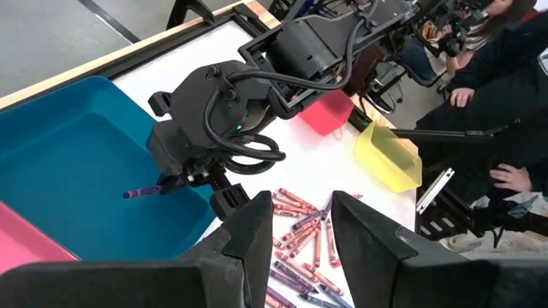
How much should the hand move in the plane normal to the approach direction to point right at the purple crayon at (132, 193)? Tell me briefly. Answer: You'd move 21.4 centimeters to the left and 12.5 centimeters down.
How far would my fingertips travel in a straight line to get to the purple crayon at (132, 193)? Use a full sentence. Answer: Measured at the fingertips, my distance to the purple crayon at (132, 193) is 35.4 centimeters.
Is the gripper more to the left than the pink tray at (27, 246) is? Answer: no
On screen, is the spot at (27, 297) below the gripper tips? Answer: Yes.
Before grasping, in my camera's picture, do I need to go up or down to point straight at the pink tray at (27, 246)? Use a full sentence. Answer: Seen from the hand camera, aiming at the pink tray at (27, 246) calls for a shift down.
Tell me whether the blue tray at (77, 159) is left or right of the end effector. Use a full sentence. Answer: Relative to the gripper, the blue tray at (77, 159) is on the left.
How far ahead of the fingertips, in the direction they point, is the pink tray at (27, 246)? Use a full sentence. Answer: The fingertips would draw level with the pink tray at (27, 246) after a forward move of 14.8 centimeters.
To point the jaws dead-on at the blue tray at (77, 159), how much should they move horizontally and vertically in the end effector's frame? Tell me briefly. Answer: Shift 28.2 centimeters to the left and 7.5 centimeters down.
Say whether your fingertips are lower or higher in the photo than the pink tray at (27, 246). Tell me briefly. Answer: In the photo, the fingertips appear higher than the pink tray at (27, 246).
